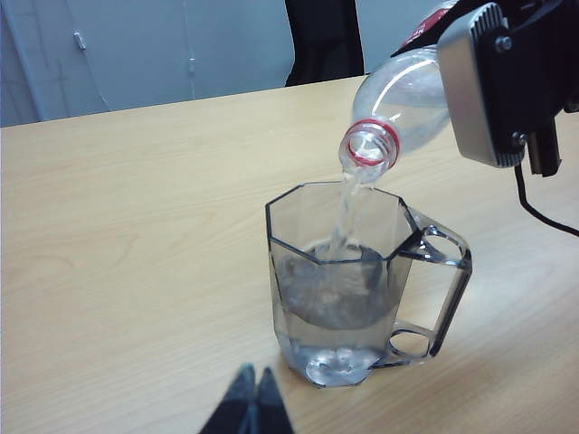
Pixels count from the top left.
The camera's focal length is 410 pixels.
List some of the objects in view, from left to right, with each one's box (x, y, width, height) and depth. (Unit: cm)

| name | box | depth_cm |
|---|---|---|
| clear plastic mug | [266, 183, 205, 204] | 21.1 |
| black chair | [285, 0, 80, 86] | 148.0 |

